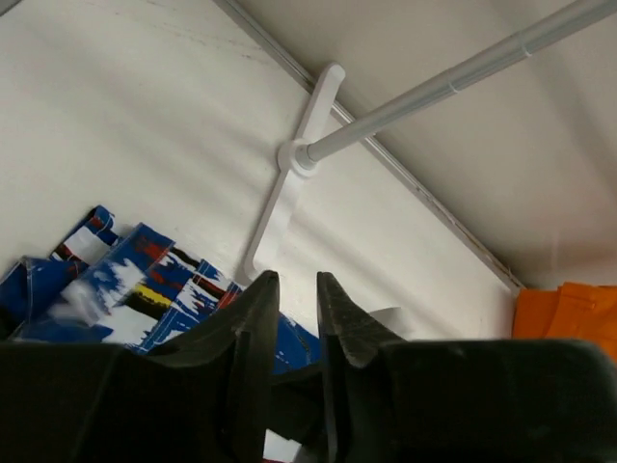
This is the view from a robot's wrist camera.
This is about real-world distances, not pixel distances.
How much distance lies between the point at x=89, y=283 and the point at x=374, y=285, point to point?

0.390 m

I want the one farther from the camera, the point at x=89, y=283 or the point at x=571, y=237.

the point at x=571, y=237

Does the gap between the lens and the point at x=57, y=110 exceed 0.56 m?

no

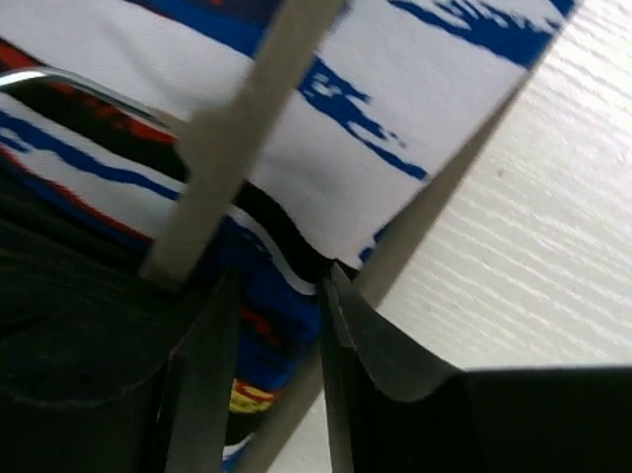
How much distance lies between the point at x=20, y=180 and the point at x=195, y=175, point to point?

0.047 m

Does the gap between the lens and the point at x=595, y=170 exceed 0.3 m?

no

